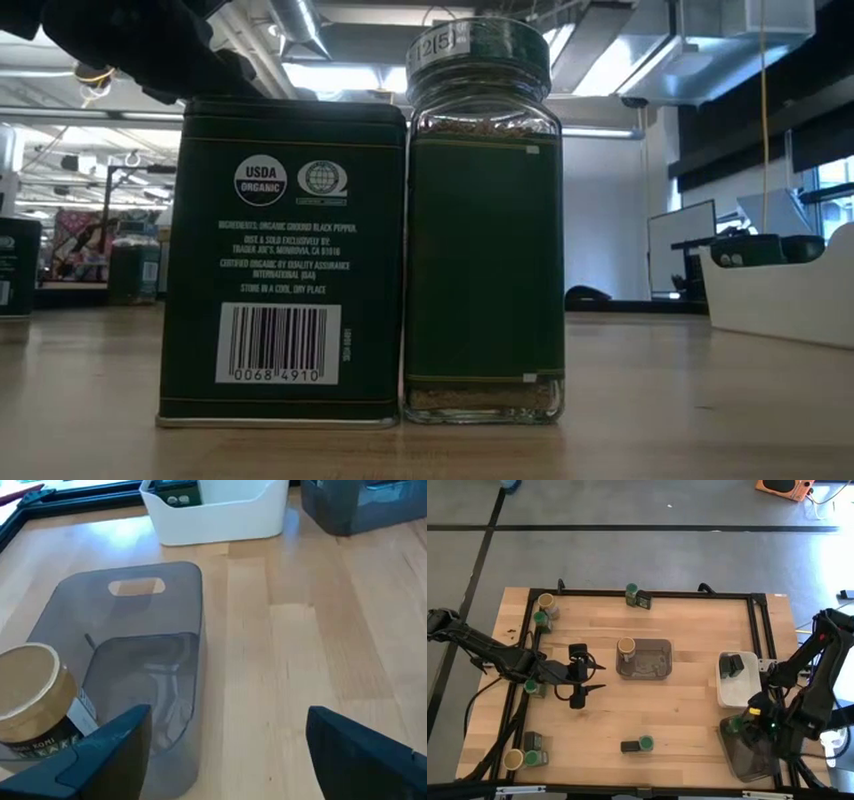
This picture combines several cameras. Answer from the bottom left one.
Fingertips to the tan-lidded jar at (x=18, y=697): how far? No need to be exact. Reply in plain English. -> Distance from the fingertips to the tan-lidded jar at (x=18, y=697): 152 millimeters.
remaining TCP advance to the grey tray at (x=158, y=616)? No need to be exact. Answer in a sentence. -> The grey tray at (x=158, y=616) lies ahead of the gripper tips, along the gripper axis, by 263 millimeters.
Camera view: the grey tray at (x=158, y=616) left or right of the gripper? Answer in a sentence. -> With respect to the fingers, the grey tray at (x=158, y=616) is located on the left.
